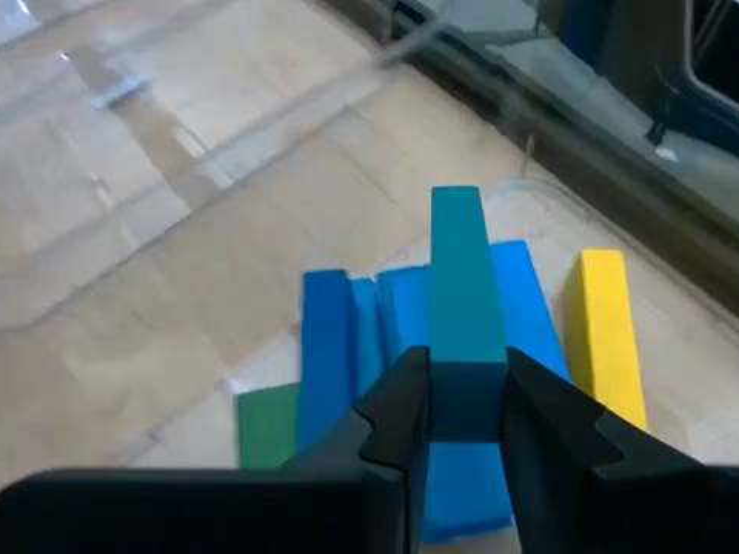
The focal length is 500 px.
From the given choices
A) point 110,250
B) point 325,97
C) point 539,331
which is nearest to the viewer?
point 539,331

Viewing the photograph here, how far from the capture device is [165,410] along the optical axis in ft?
0.615

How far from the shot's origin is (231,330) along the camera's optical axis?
20.0 cm

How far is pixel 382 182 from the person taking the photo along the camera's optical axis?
8.92 inches

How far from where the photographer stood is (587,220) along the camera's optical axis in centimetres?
20.5

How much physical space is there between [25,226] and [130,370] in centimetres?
9.3

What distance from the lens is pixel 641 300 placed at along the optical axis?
185mm

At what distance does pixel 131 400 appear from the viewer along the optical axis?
0.191 meters

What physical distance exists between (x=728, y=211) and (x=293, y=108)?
19.8 cm

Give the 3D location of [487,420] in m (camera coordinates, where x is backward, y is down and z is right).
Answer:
(-0.094, 0.028, 0.023)

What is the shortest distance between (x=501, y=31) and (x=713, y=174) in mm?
114

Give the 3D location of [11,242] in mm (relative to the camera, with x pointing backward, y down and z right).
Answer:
(-232, -15, -155)

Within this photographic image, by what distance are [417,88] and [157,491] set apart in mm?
245

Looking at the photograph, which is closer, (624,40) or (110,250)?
(624,40)

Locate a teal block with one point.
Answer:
[456, 263]

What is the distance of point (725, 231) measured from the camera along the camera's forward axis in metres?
0.173

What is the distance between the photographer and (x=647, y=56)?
149 mm

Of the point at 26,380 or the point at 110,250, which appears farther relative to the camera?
the point at 110,250
